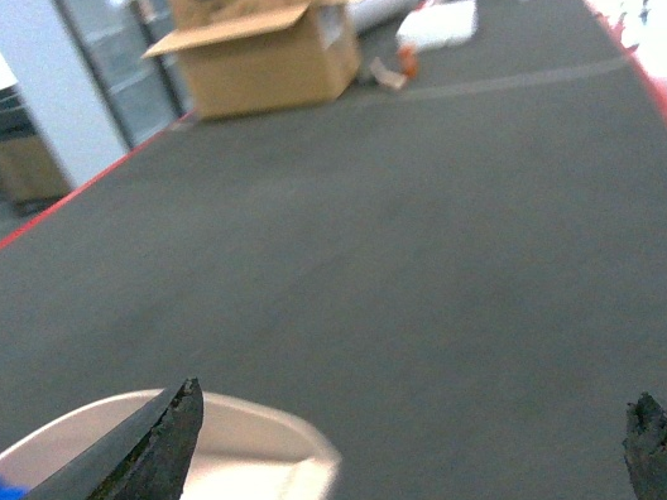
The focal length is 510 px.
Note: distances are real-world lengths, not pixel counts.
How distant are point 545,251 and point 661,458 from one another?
1.938 feet

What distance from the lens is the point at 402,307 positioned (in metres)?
0.611

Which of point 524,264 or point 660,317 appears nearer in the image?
point 660,317

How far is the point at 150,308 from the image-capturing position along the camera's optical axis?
73.3 centimetres

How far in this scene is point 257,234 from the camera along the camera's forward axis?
0.854 metres

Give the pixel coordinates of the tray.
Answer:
(255, 477)

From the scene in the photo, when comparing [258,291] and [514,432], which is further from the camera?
[258,291]

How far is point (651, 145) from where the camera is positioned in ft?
2.627

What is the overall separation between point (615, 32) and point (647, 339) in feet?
3.887

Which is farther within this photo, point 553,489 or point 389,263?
point 389,263

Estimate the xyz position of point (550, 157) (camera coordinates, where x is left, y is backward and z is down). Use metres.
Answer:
(-0.373, -0.850, -0.160)

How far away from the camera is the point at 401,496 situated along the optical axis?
40.3 cm

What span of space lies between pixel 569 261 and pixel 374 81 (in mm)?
1034

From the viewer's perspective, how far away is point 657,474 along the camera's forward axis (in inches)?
3.26

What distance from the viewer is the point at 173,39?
1.378 m

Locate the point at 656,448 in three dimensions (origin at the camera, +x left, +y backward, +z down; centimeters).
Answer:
(-5.9, -8.9, 3.7)

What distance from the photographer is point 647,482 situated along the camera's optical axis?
3.20 inches

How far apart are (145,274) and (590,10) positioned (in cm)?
167.7
